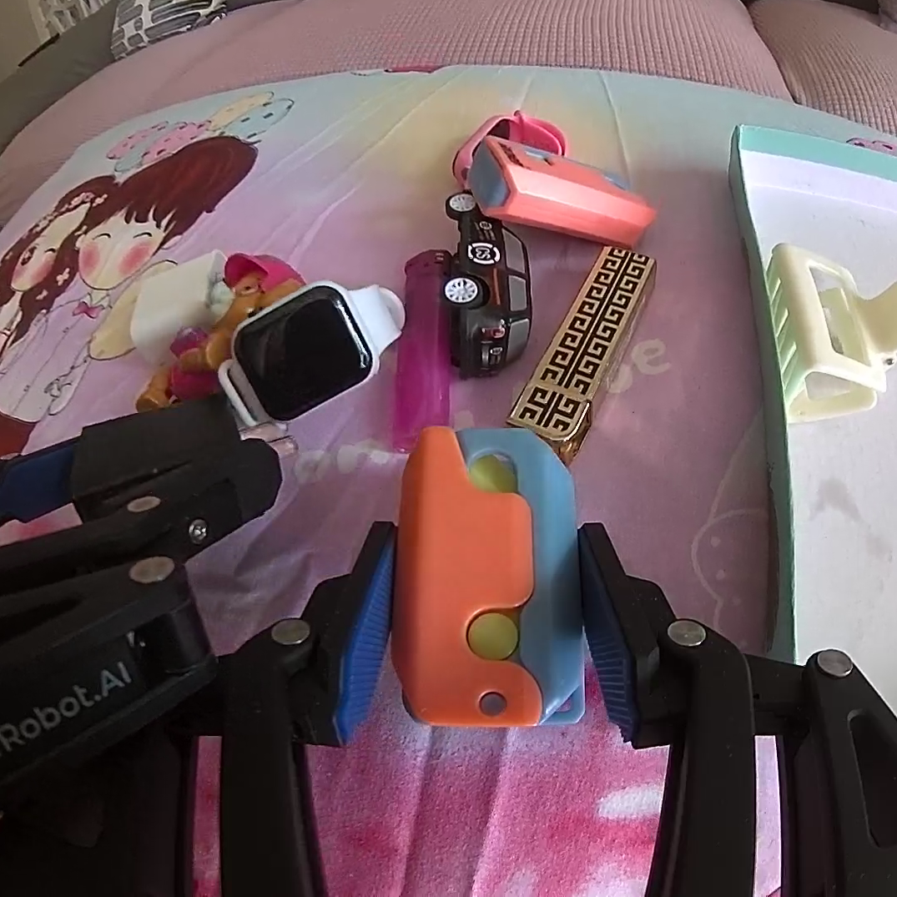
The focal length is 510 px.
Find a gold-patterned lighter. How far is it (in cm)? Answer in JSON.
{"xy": [571, 379], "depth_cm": 15.1}
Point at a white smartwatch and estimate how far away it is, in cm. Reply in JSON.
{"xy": [316, 345], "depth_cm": 14.0}
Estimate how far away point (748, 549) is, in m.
0.127
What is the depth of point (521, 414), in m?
0.148
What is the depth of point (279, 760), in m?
0.050
